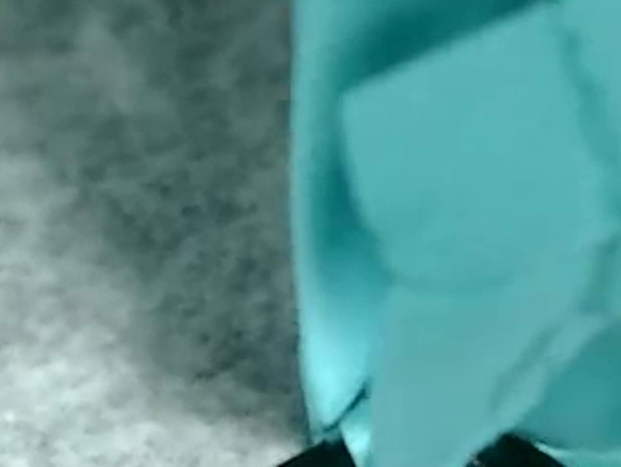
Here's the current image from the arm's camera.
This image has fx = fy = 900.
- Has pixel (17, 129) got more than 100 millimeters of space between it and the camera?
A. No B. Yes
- A
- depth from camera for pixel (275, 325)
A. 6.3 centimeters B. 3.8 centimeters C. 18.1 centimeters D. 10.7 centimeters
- D
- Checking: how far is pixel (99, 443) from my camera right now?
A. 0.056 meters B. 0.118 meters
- B
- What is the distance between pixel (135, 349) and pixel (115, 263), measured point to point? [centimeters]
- 1.4 centimeters
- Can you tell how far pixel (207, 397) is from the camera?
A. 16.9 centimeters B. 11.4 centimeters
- B
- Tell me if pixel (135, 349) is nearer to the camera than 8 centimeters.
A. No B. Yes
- A
